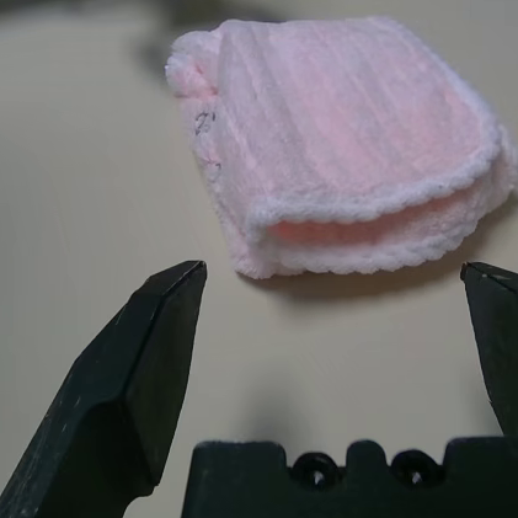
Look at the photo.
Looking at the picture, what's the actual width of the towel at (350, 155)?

Approximately 14.3 centimetres

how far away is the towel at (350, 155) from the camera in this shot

Approximately 19.5 centimetres

